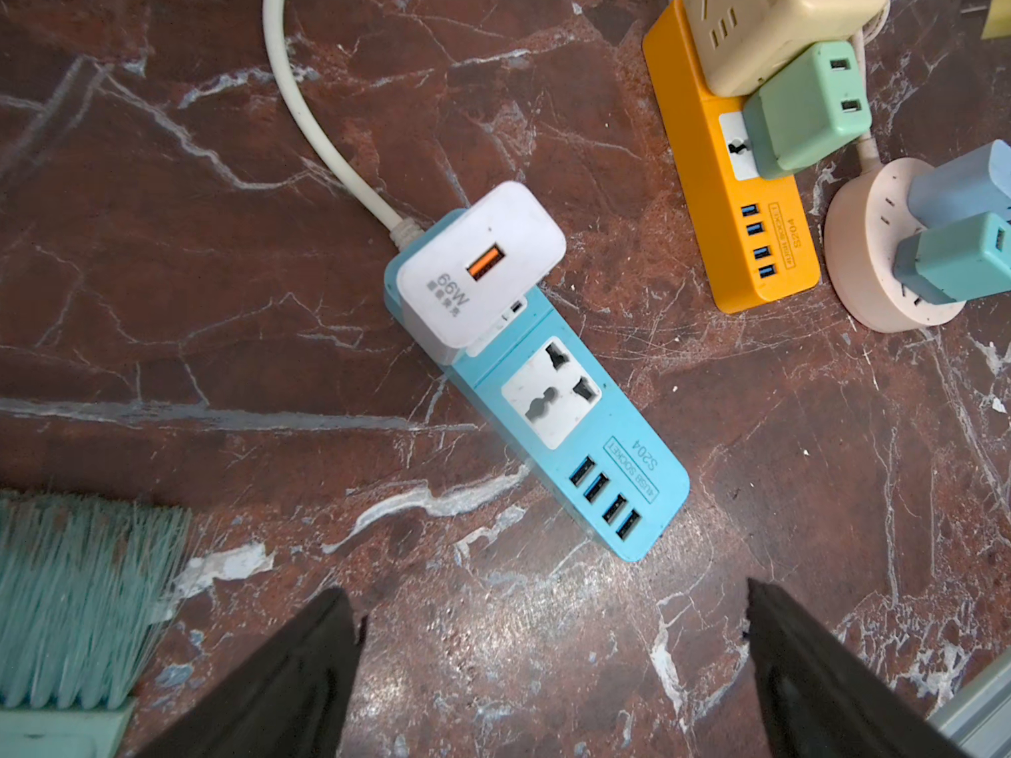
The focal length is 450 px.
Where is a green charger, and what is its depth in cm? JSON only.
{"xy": [805, 106], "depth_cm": 20.5}
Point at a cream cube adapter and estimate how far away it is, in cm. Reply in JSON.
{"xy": [777, 15], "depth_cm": 18.5}
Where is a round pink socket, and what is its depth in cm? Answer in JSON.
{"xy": [860, 262], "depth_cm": 26.9}
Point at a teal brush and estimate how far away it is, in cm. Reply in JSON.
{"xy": [38, 581], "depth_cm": 14.7}
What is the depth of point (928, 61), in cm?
34.6
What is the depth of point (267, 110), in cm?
19.1
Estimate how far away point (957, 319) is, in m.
0.330
